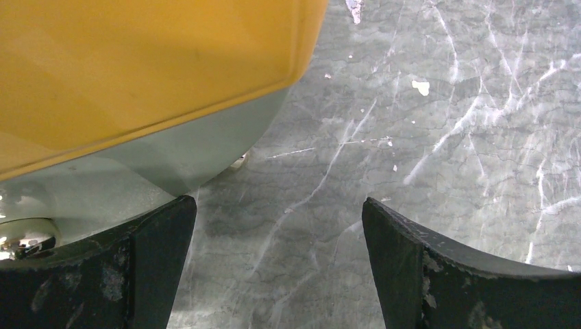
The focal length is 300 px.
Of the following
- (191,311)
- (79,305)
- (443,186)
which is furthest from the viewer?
(443,186)

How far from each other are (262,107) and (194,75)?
0.098 ft

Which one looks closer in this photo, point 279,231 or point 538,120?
point 279,231

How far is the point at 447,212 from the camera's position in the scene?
172 millimetres

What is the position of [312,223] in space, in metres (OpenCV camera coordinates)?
(0.013, 0.032, 0.168)

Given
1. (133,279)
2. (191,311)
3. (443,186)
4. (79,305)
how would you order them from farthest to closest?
(443,186), (191,311), (133,279), (79,305)

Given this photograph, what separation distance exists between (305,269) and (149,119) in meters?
0.12

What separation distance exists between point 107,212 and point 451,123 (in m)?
0.20

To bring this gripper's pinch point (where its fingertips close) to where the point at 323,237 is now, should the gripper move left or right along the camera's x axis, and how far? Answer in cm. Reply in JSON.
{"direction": "right", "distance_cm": 2.5}

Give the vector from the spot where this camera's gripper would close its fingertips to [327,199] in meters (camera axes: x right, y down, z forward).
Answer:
(0.028, 0.002, 0.023)

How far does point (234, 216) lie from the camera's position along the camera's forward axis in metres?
0.17

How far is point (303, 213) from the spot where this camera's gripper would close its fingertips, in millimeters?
26

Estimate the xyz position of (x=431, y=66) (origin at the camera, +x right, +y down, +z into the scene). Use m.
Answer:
(0.098, -0.069, 0.203)

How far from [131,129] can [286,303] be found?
119 millimetres

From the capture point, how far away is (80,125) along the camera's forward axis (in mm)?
68

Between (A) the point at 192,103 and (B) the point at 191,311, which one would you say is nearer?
(A) the point at 192,103

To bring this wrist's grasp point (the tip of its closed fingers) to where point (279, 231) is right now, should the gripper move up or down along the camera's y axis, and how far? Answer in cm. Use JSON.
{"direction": "down", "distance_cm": 1.9}

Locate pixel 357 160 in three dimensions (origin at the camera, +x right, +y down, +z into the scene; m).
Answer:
(0.041, -0.003, 0.180)

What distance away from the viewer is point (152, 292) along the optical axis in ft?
0.34

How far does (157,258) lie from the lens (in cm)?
10.7

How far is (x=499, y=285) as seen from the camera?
0.05 metres

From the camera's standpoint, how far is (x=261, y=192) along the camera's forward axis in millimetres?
173

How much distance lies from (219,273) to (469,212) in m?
0.15

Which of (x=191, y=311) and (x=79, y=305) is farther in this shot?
(x=191, y=311)

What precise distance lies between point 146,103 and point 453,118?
0.611 ft

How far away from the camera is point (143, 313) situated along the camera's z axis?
0.317ft

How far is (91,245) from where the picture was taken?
84 millimetres
